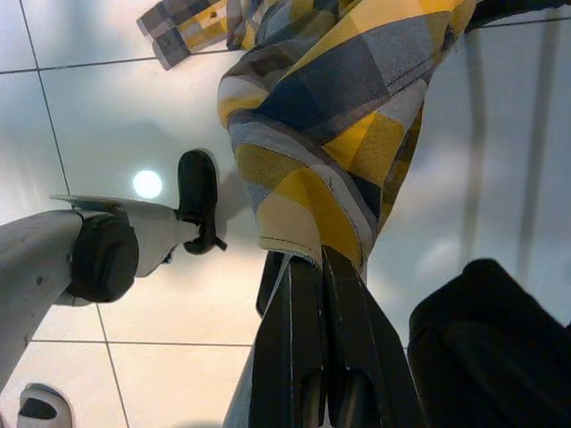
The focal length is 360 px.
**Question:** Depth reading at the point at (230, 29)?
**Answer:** 542 mm

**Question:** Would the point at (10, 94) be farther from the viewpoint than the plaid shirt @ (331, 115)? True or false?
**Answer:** True

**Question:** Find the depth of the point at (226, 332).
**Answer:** 728 mm

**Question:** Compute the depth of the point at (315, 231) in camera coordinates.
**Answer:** 101 mm

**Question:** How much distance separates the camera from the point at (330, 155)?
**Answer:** 151 mm

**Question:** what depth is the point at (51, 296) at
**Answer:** 265 mm

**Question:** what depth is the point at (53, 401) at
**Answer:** 844 mm

